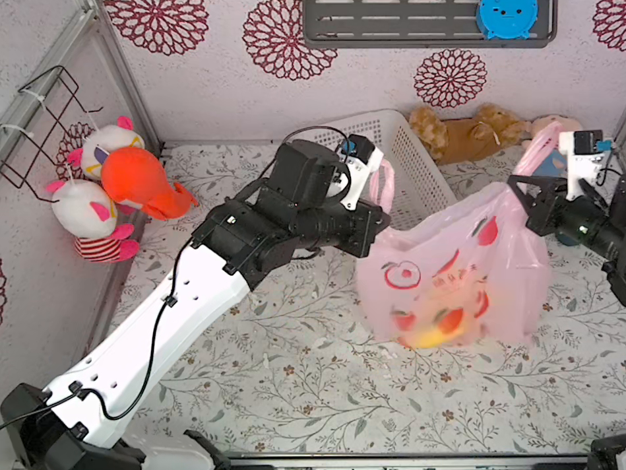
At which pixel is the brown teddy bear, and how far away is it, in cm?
(493, 127), 113.6 cm
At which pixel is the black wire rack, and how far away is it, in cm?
(23, 150), 76.9 cm
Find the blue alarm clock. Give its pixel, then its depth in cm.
(508, 10), 91.6 cm
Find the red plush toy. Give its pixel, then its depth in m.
(141, 178), 0.888 m
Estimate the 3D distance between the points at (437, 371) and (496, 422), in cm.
12.5
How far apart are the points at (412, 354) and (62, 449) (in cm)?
61.9
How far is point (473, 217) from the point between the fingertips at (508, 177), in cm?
7.9
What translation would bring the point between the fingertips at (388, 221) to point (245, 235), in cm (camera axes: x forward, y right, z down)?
-22.6, -15.0, 0.0
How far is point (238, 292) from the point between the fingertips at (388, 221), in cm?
27.9
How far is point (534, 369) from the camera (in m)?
0.883
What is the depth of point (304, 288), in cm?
98.4
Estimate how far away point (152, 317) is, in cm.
43.7
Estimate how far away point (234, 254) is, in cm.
46.9
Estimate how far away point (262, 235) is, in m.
0.478
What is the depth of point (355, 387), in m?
0.859
